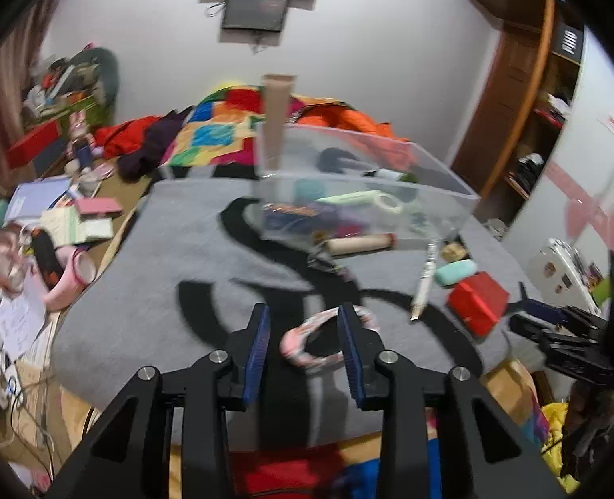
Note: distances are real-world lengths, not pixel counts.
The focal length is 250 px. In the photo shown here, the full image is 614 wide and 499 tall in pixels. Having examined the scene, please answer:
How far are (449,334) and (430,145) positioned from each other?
2.454 meters

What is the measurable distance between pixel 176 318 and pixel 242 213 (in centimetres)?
13.8

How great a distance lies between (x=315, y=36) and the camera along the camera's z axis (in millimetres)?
1215

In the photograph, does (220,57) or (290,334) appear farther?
(220,57)

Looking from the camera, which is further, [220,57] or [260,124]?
[220,57]

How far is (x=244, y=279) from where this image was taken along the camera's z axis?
0.190 meters

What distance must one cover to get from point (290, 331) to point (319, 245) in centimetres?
10.5

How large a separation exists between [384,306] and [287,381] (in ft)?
0.333

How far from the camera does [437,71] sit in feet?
4.831

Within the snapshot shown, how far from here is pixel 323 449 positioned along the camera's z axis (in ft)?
0.443

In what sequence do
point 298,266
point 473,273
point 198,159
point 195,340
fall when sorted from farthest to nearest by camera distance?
point 198,159 → point 473,273 → point 298,266 → point 195,340

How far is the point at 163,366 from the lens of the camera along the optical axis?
124mm

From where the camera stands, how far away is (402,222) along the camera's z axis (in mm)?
253

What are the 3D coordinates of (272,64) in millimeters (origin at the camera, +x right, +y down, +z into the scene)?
(-239, -1276, 1330)

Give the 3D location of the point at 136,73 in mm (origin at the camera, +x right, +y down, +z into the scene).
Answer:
(-1182, -1220, 1047)

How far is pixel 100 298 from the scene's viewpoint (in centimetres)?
14.5

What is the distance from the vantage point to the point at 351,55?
4.455ft

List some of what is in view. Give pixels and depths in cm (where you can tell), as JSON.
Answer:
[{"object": "wooden shelf", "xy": [538, 110]}, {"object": "grey blanket", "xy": [154, 270], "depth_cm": 17.9}, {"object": "upright beige tube", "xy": [277, 110], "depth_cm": 21.4}, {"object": "pink braided bracelet", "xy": [320, 342]}]
